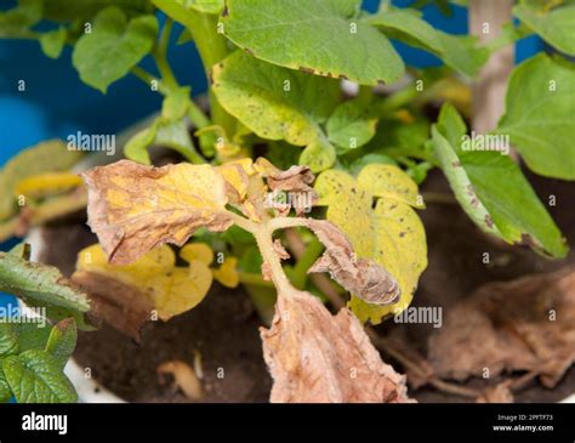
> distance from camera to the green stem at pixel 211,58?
53.7 cm
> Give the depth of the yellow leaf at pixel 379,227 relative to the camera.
49.3 cm
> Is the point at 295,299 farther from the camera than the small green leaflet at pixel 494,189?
no
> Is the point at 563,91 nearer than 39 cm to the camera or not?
no
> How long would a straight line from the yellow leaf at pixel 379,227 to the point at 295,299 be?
7.2 cm
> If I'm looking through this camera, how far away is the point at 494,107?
62.9 cm
